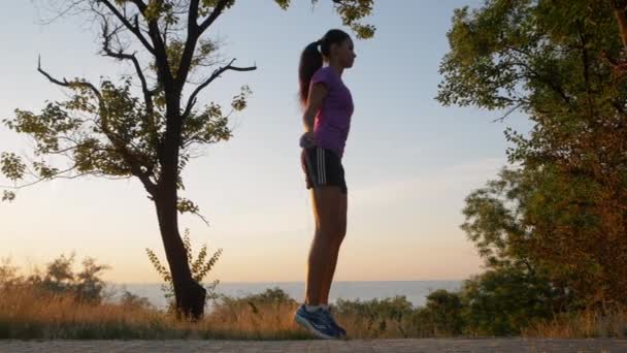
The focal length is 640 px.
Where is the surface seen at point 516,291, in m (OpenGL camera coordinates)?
(9.36, -5.31, -29.66)

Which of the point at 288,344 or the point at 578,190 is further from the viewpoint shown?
the point at 578,190

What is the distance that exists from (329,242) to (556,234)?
4279 mm

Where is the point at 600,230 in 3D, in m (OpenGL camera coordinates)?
(3.09, -0.58, -6.91)

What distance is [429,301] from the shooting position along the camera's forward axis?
1432 inches

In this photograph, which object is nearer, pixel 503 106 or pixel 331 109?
pixel 331 109

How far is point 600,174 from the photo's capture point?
6648 millimetres

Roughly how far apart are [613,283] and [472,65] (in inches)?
424

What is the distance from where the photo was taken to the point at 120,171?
10.6 metres

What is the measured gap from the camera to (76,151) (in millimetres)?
10703

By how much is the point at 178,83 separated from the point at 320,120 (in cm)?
606

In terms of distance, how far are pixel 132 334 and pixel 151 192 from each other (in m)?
5.05

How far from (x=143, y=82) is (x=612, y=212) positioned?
766 centimetres

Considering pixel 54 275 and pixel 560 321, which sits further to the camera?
pixel 54 275

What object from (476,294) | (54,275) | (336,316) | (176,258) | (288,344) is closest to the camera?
(288,344)

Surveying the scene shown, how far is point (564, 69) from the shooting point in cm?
1642

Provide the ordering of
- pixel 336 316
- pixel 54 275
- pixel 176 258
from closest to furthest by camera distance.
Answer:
pixel 336 316 → pixel 176 258 → pixel 54 275

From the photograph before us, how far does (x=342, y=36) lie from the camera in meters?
4.91

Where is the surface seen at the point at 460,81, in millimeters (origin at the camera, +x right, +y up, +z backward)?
(3936, 2555, -17203)

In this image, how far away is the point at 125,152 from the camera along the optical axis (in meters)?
10.3

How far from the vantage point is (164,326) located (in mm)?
5801

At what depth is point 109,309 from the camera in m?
7.11

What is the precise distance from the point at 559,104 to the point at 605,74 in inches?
50.8
